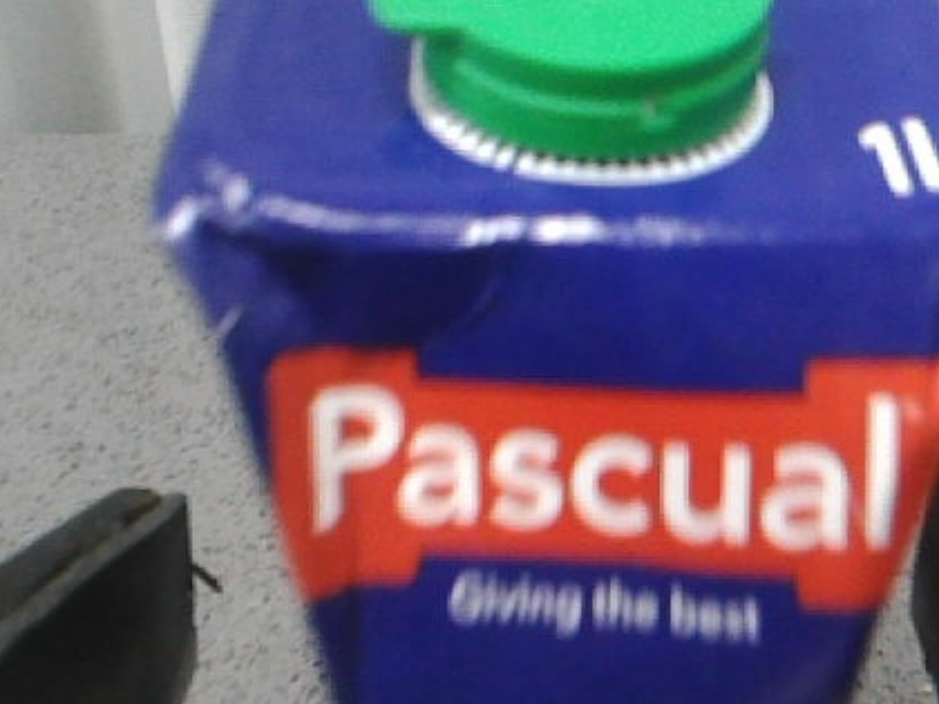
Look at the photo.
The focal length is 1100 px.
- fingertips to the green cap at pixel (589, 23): 6.4cm
